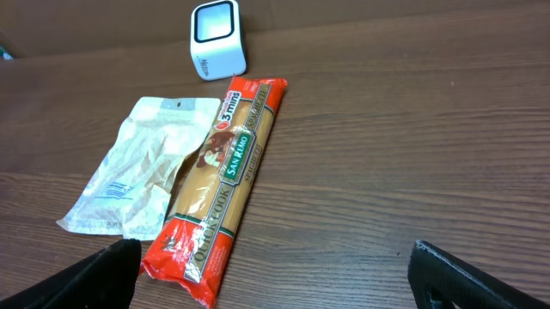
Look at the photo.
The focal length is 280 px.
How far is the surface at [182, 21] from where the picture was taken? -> 61.8 centimeters
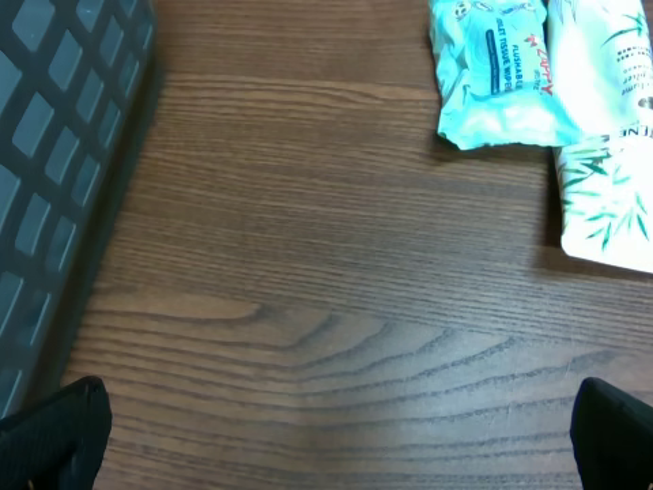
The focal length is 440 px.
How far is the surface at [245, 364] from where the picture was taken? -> 23.5 centimeters
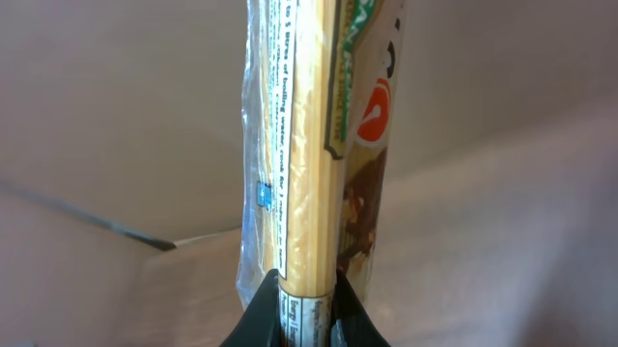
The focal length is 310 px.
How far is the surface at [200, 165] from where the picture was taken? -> 60.9 centimeters
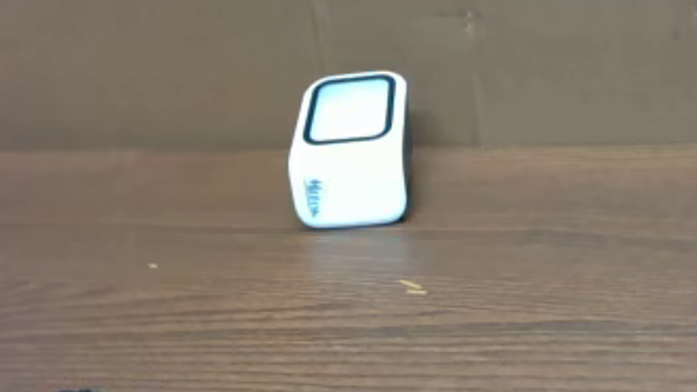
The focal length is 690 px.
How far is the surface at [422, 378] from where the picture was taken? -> 37.4 centimeters
